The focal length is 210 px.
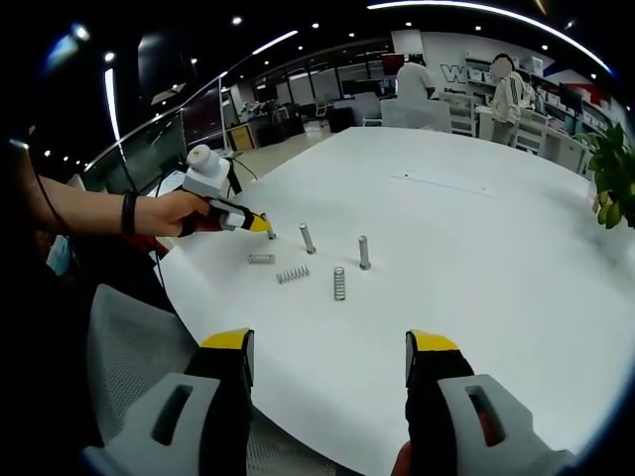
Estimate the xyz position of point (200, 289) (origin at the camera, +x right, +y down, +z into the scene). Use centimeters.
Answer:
(-24.4, 9.0, 35.2)

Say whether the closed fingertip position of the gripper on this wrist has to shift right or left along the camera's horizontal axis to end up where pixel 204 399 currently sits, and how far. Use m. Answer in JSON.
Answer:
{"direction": "left", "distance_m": 0.044}

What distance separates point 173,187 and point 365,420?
67.8 centimetres

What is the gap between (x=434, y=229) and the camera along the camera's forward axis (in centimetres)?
34.8

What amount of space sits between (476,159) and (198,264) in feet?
2.940

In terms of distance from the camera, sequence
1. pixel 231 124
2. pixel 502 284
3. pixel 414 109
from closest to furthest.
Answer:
pixel 502 284, pixel 414 109, pixel 231 124

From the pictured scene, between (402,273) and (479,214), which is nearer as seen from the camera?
(402,273)

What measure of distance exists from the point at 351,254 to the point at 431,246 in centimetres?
13.6

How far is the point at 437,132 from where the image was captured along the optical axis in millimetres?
838

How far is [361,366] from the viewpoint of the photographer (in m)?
0.208

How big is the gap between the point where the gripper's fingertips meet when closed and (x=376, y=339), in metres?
0.131

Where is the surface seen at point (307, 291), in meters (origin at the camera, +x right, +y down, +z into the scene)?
(-0.028, 0.071, 0.307)

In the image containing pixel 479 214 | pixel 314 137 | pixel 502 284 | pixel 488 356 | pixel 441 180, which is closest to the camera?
pixel 488 356

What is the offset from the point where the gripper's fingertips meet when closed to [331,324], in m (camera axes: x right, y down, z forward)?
(0.004, 0.044, 0.132)

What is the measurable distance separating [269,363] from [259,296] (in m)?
0.116

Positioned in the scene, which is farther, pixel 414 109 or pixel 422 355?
pixel 414 109

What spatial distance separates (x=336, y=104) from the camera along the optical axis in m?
4.127

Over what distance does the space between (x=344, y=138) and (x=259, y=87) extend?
555.0 cm

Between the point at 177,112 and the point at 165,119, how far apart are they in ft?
1.266

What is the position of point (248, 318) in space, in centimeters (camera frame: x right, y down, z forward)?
(-11.6, 11.3, 28.6)

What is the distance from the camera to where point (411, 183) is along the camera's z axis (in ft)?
1.584

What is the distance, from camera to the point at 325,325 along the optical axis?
258mm

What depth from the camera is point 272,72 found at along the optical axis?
4.272 m

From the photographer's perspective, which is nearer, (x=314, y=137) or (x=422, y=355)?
(x=422, y=355)

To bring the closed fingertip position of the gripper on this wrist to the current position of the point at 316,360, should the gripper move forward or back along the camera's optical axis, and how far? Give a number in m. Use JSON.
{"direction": "forward", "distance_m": 0.099}

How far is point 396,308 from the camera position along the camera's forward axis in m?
0.254

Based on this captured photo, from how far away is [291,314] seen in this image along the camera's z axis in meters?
0.280
